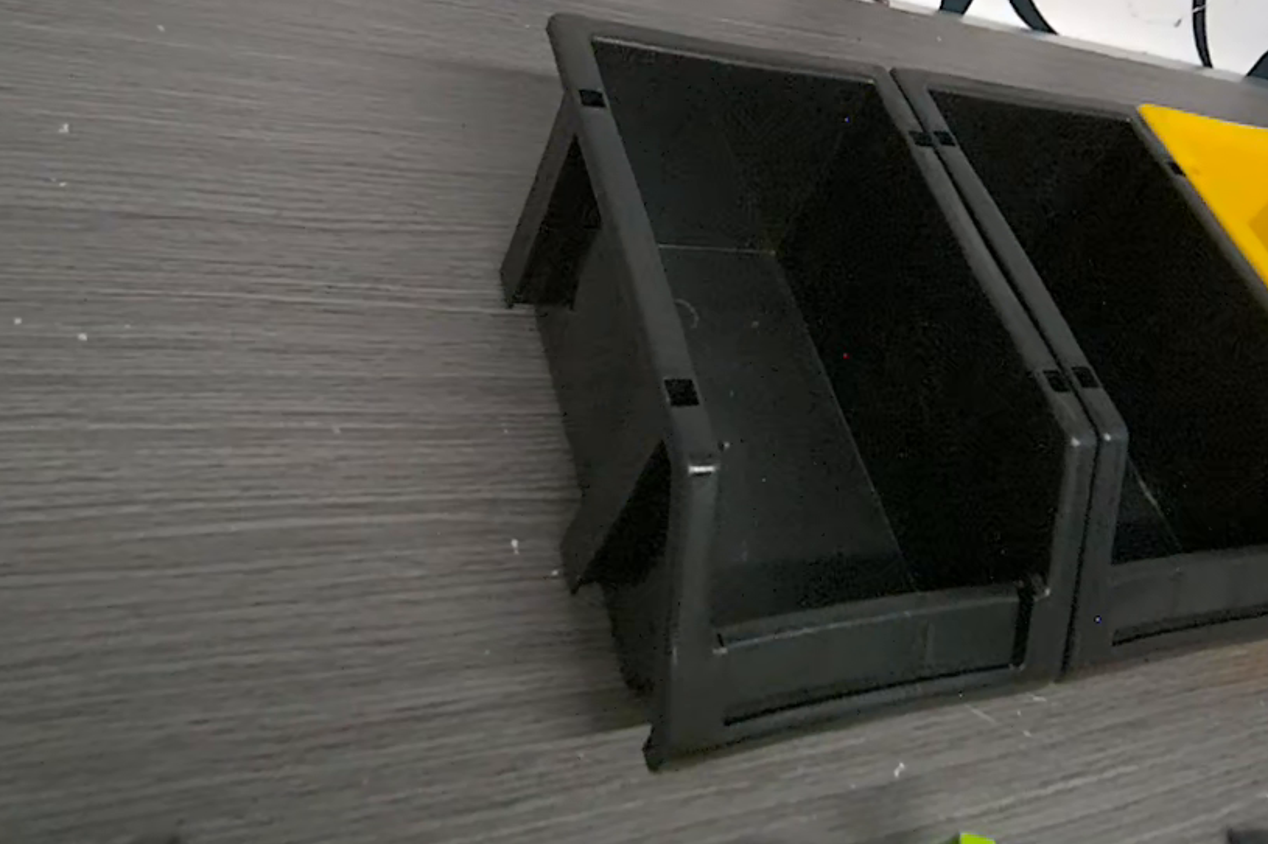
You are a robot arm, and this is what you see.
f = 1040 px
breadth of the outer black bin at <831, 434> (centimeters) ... 13
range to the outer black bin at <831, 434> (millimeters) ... 348
